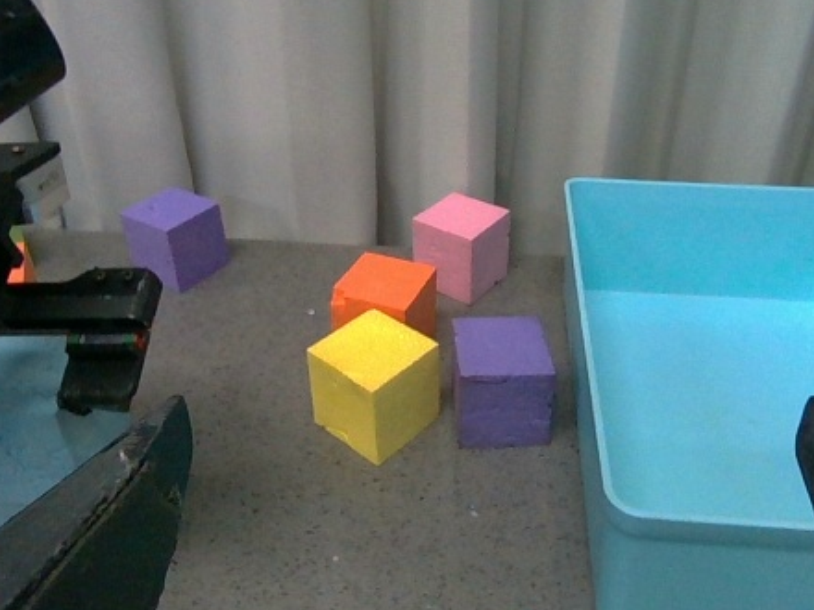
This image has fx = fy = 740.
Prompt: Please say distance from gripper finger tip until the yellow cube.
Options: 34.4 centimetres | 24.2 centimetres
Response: 34.4 centimetres

